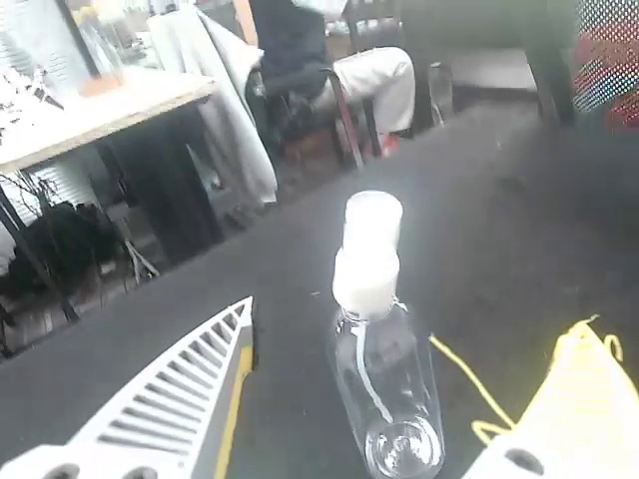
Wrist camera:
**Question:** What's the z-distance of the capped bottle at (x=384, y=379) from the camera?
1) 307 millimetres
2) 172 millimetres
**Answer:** 2)

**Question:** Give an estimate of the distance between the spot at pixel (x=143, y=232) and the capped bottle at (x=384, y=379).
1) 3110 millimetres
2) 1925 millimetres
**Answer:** 2)

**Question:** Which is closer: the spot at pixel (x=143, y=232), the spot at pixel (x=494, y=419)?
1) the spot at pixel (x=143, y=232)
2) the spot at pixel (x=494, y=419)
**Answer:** 2)

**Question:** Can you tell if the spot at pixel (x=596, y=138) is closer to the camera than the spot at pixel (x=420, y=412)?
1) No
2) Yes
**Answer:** 1)

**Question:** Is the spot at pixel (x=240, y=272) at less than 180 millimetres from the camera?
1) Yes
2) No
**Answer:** 2)

